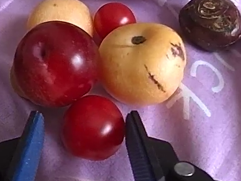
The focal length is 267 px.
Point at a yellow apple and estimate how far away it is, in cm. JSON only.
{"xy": [141, 63], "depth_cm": 12.1}
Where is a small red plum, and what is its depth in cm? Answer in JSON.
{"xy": [93, 128], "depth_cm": 11.4}
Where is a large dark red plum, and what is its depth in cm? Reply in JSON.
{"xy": [54, 63], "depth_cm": 11.2}
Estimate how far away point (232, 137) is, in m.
0.118
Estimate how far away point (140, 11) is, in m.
0.193
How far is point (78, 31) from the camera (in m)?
0.120
